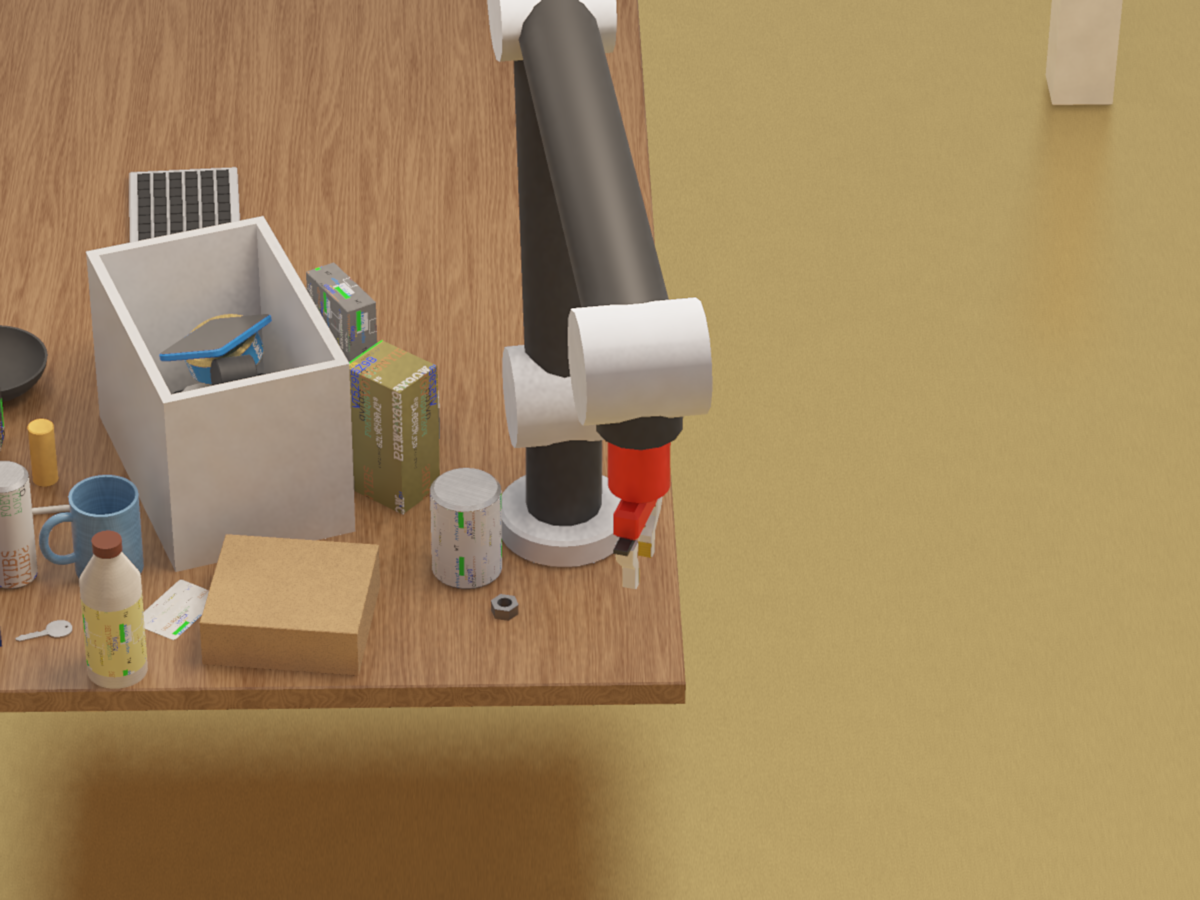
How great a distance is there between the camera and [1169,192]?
6.023 metres

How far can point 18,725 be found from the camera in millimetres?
5005

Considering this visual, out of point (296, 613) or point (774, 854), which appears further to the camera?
point (774, 854)

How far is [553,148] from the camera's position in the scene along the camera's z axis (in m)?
3.811

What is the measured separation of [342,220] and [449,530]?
0.730 metres

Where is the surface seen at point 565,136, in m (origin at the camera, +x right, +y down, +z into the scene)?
(-0.033, -0.299, 3.804)

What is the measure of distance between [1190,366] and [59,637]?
2.091 meters

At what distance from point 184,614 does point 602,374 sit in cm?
77.2

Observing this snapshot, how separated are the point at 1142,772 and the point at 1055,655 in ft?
0.801

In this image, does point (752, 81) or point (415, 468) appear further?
point (752, 81)

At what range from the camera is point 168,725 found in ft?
16.428

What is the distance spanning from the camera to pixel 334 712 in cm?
503.0

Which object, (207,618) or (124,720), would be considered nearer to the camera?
(207,618)

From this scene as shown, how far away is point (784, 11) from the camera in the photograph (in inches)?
254.02

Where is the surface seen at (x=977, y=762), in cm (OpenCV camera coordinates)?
(46.9, 38.8, 496.1)

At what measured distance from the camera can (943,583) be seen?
17.226ft

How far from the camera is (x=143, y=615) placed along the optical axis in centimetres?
405.0
